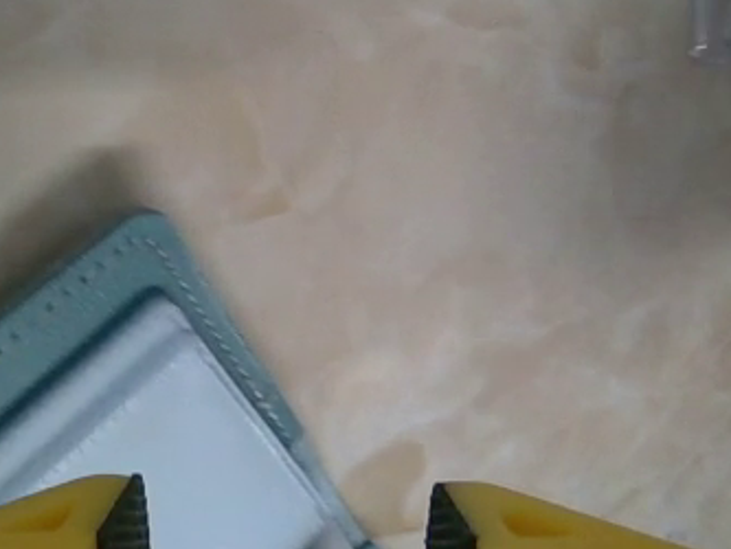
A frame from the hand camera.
Measured in 3D, the distance from point x=560, y=36 to point x=231, y=14 is 8.2 cm.
A string stretched from point x=51, y=482 to point x=297, y=45 would measure 7.7 cm.
Comparing point x=560, y=36 with point x=670, y=75, the object at greater depth is point x=670, y=75.
From the viewpoint of this photo, point x=231, y=14 is 12.9 cm away.
